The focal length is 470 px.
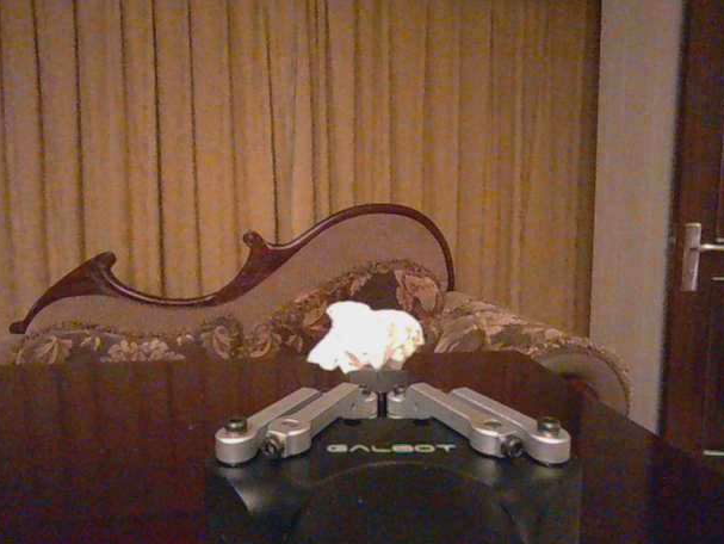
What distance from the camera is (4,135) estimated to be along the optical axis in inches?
83.40

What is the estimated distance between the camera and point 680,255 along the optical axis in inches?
64.87

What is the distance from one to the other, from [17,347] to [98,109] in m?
1.224

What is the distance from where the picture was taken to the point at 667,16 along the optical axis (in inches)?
66.78

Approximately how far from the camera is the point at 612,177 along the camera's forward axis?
202.5 centimetres

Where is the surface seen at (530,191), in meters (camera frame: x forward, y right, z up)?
(2.509, 0.900, 0.432)

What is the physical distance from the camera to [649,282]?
5.992 feet

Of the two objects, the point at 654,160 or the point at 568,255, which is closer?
the point at 654,160

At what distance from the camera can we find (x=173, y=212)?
2.269 metres

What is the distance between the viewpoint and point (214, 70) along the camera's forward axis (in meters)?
2.223

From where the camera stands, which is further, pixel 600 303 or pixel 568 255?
pixel 568 255

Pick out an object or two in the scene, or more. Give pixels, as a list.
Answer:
- scrap [367, 337]

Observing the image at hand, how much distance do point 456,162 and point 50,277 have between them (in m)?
2.109

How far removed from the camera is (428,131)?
7.921 feet

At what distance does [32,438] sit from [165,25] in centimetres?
226.9

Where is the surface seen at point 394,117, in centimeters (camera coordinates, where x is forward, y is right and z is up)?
(238.6, 16.5, 79.1)

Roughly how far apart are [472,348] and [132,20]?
219.5 centimetres
